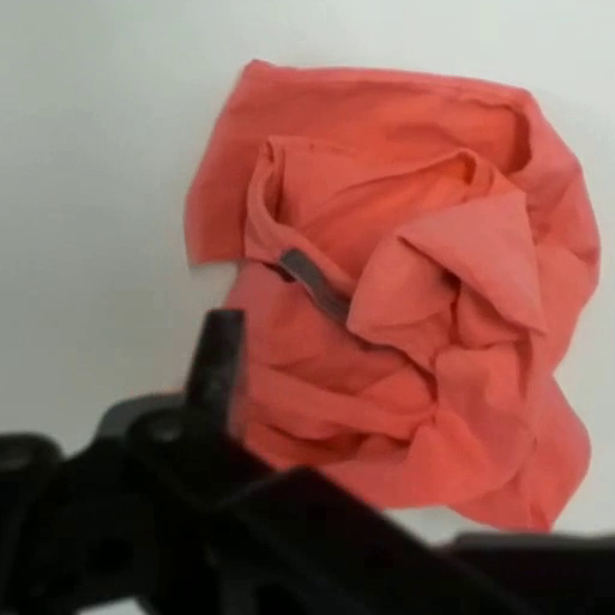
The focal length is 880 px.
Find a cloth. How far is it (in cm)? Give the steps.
Location: (389, 197)
Endpoints: (234, 284), (581, 309)
Size in pixels = √((581 - 234)² + (309 - 284)²) = 348 px
Real size ≈ 17.5 cm
Distance from the camera = focal length × real size / size in pixels = 880 × 17.5 / 348 = 44.3 cm
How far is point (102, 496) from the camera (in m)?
0.112
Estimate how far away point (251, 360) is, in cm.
44.7
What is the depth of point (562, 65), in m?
0.455
